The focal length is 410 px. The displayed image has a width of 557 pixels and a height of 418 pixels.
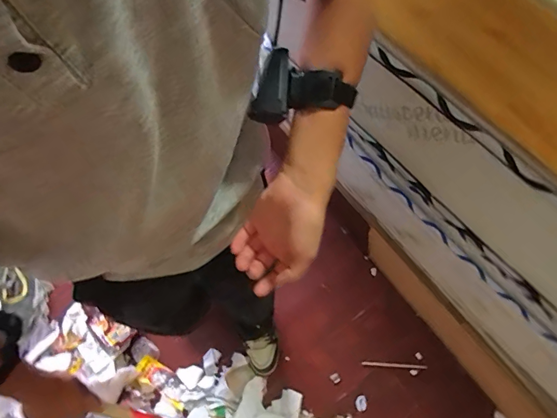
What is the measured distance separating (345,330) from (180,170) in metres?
1.101

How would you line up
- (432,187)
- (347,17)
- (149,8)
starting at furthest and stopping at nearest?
(432,187)
(347,17)
(149,8)

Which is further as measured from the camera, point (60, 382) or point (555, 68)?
point (60, 382)

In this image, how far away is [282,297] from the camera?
1344mm

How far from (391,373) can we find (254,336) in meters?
0.421

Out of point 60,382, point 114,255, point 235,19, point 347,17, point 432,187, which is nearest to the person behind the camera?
point 235,19

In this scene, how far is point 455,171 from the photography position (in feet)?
2.099

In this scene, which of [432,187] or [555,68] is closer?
[555,68]

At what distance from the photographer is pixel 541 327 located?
69.2 cm

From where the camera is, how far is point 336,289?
1.343 meters

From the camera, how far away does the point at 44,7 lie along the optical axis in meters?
0.177

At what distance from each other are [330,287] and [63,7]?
1.243 metres

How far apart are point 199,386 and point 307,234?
3.197 feet

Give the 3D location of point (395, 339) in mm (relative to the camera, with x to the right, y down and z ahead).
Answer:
(358, 400, 1258)

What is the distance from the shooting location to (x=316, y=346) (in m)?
1.285

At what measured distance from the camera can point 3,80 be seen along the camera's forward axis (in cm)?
18.5

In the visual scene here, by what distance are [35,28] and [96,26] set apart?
2.7 centimetres

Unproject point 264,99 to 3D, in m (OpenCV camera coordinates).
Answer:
(-0.014, -0.110, 0.414)

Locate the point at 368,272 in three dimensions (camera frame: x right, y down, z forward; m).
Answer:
(0.294, 0.206, 1.343)

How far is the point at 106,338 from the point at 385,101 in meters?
1.100

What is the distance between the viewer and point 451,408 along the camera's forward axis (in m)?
1.148

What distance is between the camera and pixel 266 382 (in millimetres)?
1217

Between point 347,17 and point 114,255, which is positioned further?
point 347,17
